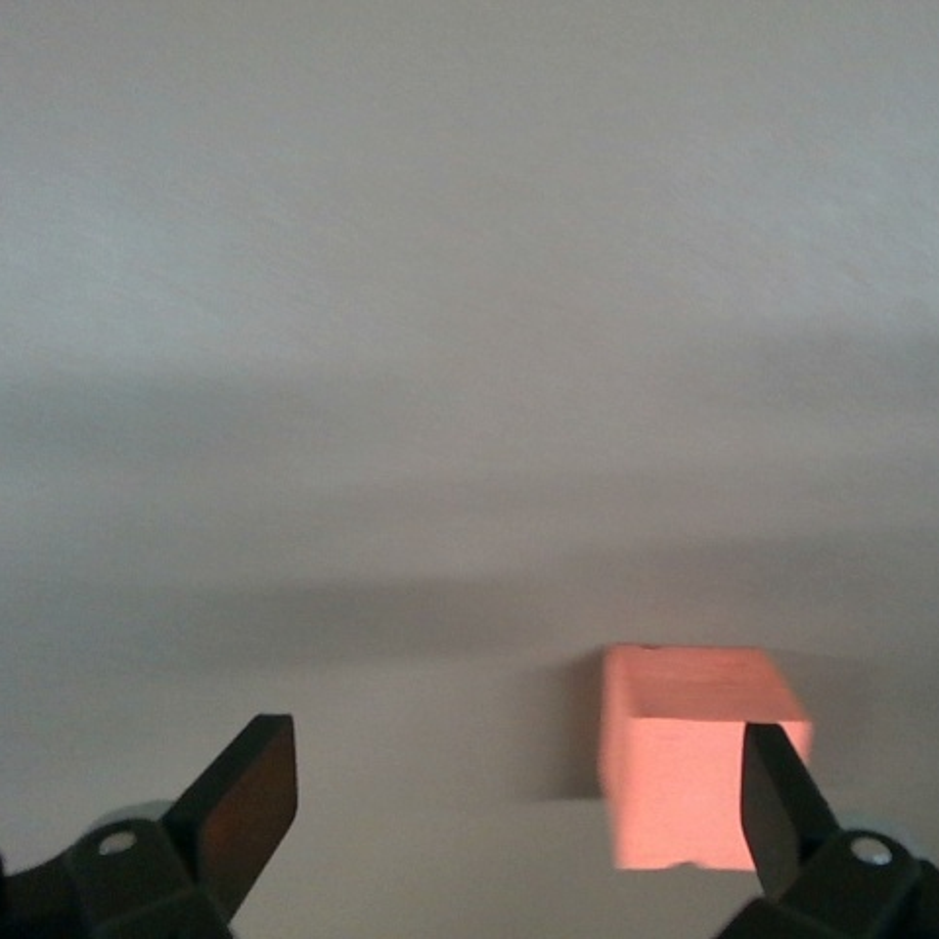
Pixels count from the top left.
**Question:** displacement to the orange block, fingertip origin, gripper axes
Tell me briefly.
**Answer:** You'd move 52 mm to the right, 51 mm down and 91 mm forward.

